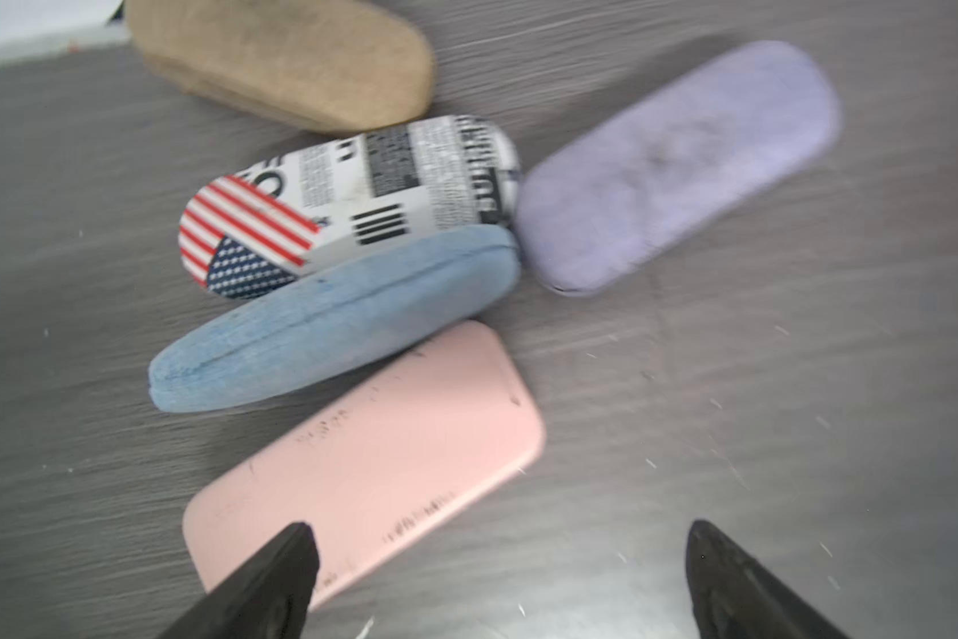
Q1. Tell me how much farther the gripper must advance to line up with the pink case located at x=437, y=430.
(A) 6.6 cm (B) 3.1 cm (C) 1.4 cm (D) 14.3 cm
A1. (A) 6.6 cm

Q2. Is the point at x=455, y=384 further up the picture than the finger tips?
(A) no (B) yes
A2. (B) yes

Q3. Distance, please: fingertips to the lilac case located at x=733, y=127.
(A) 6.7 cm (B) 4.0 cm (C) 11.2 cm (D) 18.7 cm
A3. (D) 18.7 cm

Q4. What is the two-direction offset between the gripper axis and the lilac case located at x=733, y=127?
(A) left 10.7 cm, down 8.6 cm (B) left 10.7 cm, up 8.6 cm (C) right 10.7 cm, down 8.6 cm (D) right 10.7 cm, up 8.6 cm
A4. (D) right 10.7 cm, up 8.6 cm

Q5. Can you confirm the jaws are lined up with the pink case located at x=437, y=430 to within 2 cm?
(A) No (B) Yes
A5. (A) No

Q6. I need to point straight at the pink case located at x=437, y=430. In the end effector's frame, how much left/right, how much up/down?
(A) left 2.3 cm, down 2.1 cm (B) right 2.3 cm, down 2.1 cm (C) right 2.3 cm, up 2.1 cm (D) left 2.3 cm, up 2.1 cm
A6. (A) left 2.3 cm, down 2.1 cm

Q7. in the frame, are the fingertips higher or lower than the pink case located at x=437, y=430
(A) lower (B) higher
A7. (A) lower

